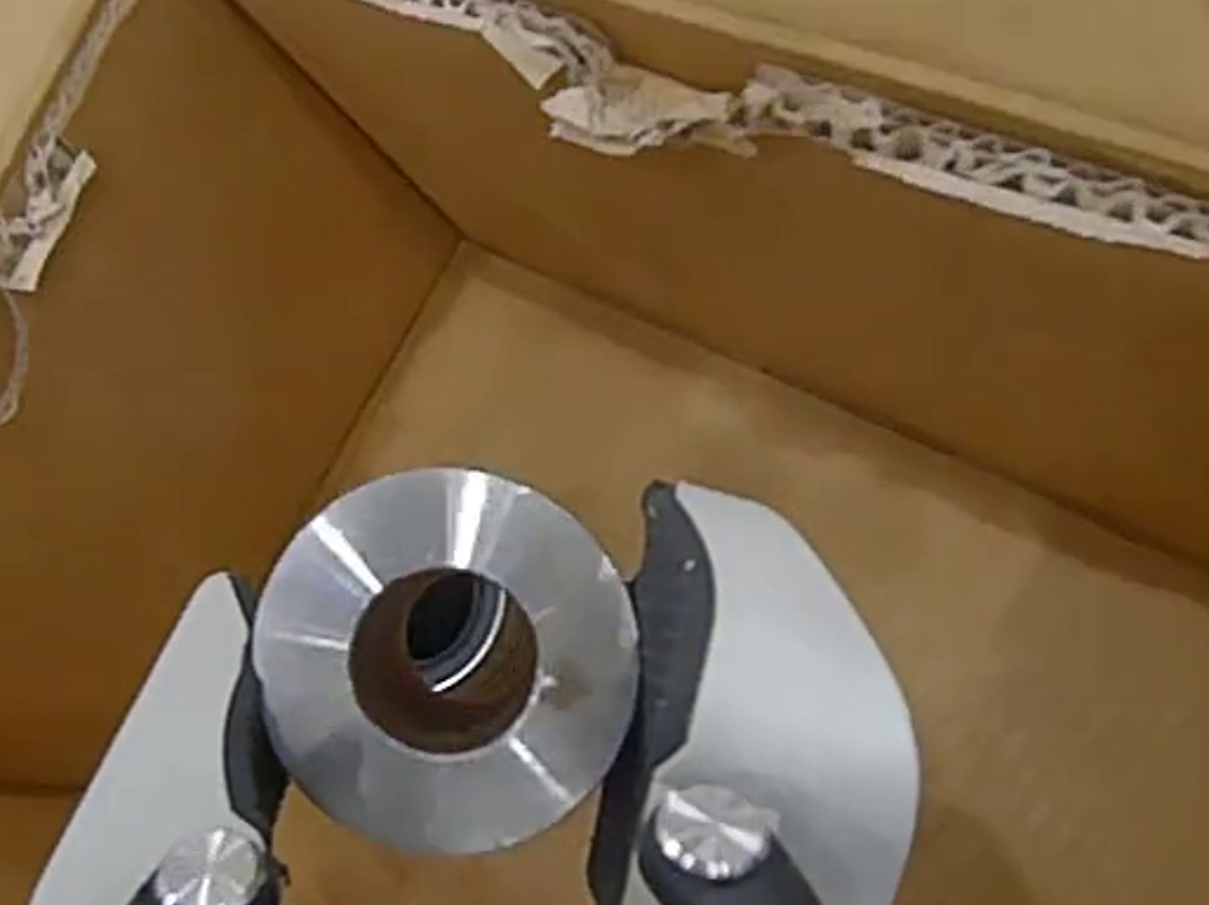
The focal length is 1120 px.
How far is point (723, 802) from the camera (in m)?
0.08
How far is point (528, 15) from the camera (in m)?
0.19
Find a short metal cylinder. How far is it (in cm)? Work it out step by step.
Position in the image: (542, 713)
Edge pixels: (252, 662), (638, 662)
Size in pixels = 638 − 252 = 386 px
Physical size ≈ 3.6 cm
Depth = focal length × physical size / size in pixels = 1120 × 3.6 / 386 = 10.4 cm
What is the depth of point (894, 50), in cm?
15.2
